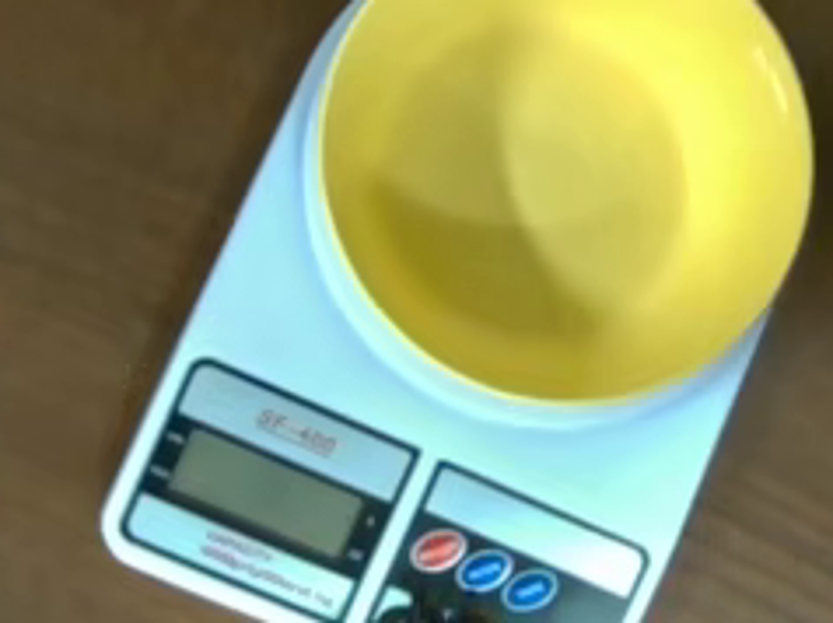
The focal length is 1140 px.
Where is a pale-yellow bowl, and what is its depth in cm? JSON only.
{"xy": [561, 162], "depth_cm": 31.2}
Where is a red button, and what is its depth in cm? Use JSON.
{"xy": [439, 554], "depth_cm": 32.3}
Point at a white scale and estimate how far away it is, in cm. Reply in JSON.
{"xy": [257, 393], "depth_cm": 31.6}
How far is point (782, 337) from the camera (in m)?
0.361
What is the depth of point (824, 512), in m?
0.359
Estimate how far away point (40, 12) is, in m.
0.337
